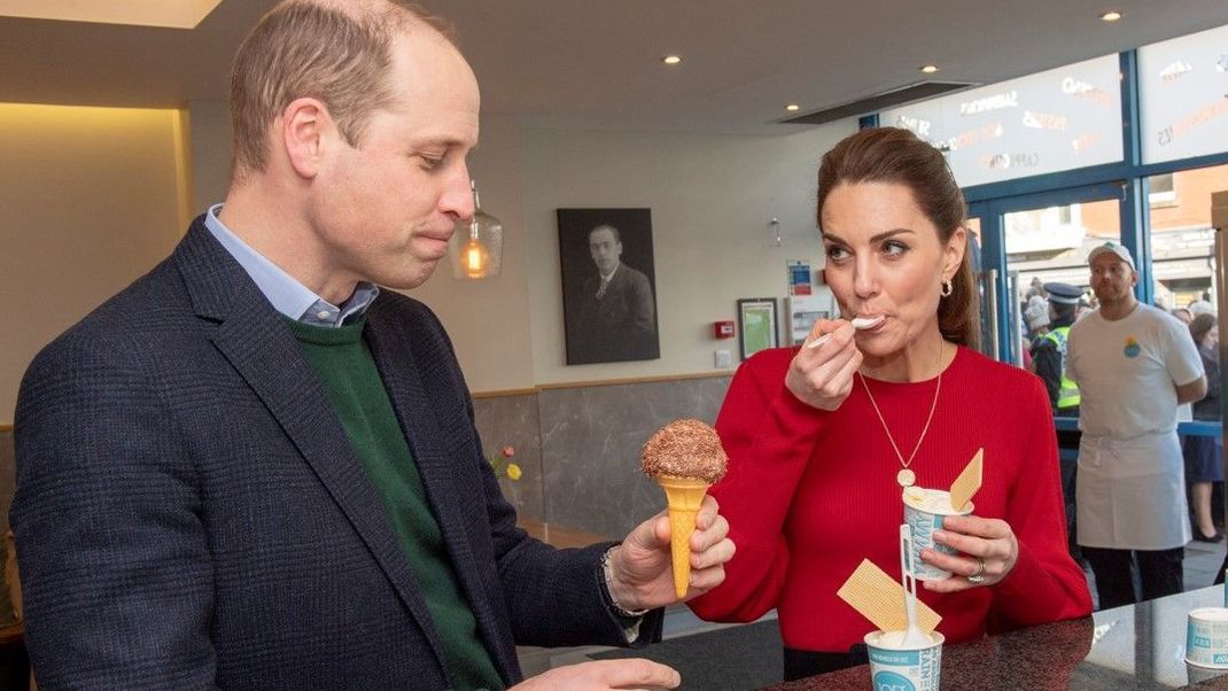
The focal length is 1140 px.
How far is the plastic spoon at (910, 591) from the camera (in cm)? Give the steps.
Opposite edges: (908, 525), (914, 645)
True span across the view ~ 15.2 cm
Span in the image = sqrt((914 - 908)**2 + (645 - 525)**2) = 120 px
Distance from the camera = focal length * true span / span in the image = 1140 * 15.2 / 120 = 144.4 cm
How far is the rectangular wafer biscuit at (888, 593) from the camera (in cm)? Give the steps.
Opposite edges: (853, 570), (931, 632)
True span across the view ~ 13.3 cm
Span in the image = sqrt((931 - 853)**2 + (632 - 570)**2) = 100 px
Distance from the camera = focal length * true span / span in the image = 1140 * 13.3 / 100 = 151.6 cm
